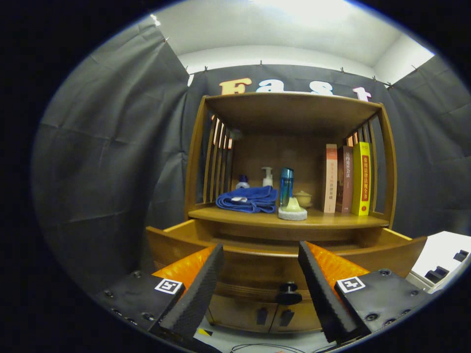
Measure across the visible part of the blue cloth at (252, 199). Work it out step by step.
Actual span ≈ 19.6 cm
Opposite edges: (217, 199), (276, 199)
Apparent span = 276 − 217 = 59 px
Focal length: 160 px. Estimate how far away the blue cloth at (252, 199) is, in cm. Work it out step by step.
Depth = focal length × actual span ÷ apparent span = 160 × 19.6 ÷ 59 = 53.2 cm
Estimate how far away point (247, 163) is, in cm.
77.4
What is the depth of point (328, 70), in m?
1.055
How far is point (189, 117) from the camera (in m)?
1.182
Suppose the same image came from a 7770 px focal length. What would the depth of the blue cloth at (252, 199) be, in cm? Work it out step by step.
Depth = focal length × actual span ÷ apparent span = 7770 × 19.6 ÷ 59 = 2581.2 cm
